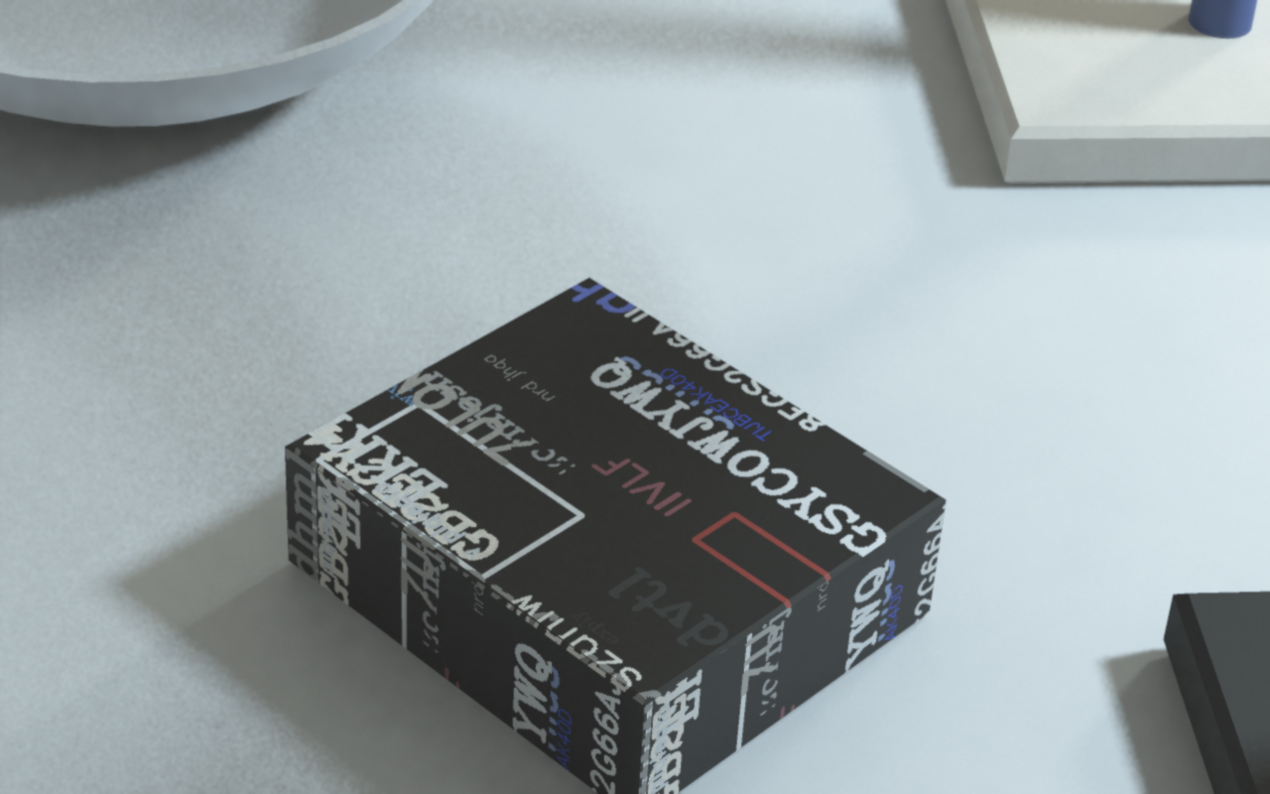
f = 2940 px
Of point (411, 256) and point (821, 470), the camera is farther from point (411, 256).
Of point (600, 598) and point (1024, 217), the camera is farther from point (1024, 217).
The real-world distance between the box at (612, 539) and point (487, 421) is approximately 1.5 in.
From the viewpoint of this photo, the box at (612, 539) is 19.9 in away.
